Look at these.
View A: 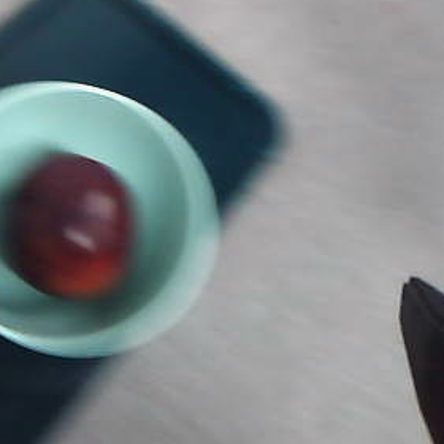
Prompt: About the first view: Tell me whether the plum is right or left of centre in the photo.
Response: Left

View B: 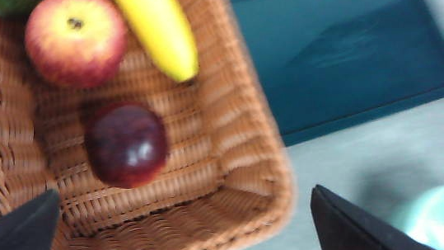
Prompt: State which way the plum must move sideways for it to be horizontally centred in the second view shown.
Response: Right

